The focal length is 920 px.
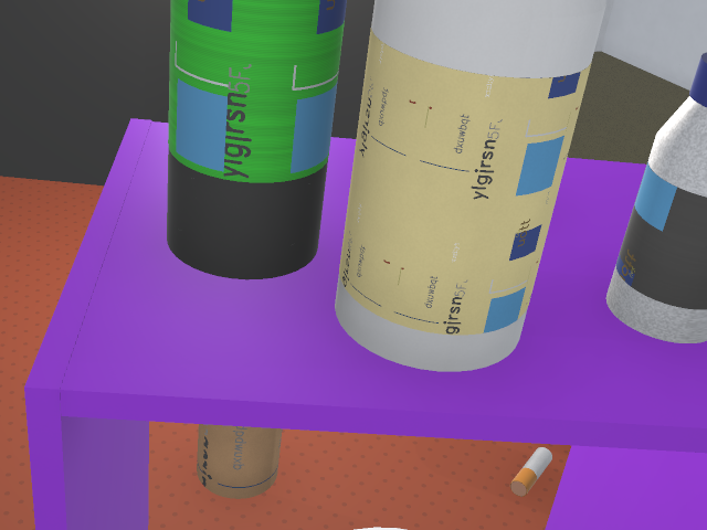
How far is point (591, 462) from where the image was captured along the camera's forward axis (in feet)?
1.80

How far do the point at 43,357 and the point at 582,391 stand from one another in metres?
0.17

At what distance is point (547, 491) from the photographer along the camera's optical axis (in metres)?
0.72

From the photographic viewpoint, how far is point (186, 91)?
0.31 m

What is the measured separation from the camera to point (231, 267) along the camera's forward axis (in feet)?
1.11

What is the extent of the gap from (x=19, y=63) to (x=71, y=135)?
75mm

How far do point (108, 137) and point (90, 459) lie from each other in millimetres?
535

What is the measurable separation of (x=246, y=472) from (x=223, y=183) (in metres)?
0.37

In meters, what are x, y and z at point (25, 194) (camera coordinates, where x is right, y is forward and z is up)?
(-0.367, 1.025, 0.079)

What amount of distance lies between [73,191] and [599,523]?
28.64 inches

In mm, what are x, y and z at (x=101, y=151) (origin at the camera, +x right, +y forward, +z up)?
(-230, 835, 103)

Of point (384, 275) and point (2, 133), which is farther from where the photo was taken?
point (2, 133)

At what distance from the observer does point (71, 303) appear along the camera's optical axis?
0.31m

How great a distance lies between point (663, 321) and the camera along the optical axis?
1.103 feet

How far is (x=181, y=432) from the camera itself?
72.3 cm

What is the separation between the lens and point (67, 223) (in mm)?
981

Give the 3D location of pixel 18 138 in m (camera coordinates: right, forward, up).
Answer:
(-0.303, 0.826, 0.114)

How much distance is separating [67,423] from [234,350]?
5.8 cm

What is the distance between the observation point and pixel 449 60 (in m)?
0.26
